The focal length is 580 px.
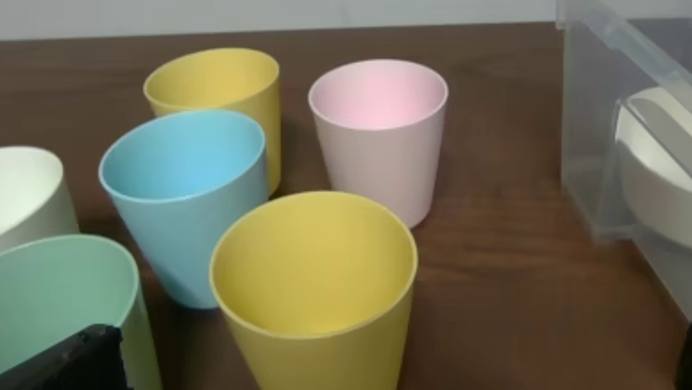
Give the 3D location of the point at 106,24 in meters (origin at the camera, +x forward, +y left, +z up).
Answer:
(0.599, 0.244, 0.175)

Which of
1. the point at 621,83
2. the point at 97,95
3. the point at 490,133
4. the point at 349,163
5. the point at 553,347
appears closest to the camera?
the point at 621,83

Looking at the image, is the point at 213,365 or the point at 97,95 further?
the point at 97,95

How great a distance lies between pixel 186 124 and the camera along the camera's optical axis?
1.046ft

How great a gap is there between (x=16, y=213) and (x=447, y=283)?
221mm

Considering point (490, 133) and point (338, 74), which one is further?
point (490, 133)

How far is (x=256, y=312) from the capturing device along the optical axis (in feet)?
0.82

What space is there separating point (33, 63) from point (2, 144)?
0.477 feet

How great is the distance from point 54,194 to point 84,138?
0.651ft

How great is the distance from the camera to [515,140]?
0.41 metres

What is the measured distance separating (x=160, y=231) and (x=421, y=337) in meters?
0.13

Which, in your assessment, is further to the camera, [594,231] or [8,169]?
[594,231]

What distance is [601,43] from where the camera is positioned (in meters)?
0.26

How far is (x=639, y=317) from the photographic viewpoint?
11.25 inches

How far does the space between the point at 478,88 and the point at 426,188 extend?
0.559 ft

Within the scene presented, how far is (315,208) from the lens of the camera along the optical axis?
0.25 metres

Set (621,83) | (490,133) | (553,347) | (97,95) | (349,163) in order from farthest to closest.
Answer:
(97,95) → (490,133) → (349,163) → (553,347) → (621,83)

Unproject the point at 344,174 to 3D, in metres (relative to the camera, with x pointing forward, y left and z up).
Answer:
(0.327, 0.000, 0.012)

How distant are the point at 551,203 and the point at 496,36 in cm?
24.9

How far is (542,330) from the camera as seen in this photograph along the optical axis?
285 mm

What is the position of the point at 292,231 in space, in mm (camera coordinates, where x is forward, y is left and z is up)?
(249, 22, -15)

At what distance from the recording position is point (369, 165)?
0.31 metres

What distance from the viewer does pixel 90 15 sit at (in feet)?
1.95
